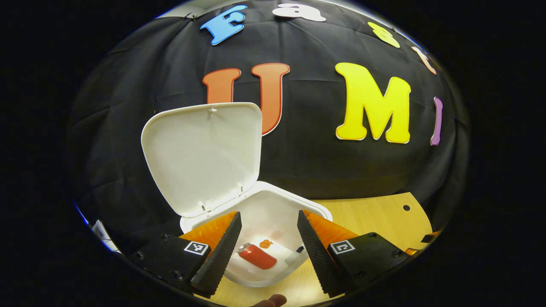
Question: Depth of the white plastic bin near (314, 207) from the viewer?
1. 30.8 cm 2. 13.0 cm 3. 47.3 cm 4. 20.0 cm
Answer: 4.

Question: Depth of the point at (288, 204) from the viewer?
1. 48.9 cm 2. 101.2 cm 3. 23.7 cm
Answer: 3.

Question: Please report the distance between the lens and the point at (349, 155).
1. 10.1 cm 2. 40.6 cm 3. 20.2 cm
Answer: 2.

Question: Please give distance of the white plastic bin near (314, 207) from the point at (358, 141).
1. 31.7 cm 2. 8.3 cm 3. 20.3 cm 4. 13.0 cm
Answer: 1.

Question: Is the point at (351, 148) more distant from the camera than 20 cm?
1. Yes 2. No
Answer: 1.

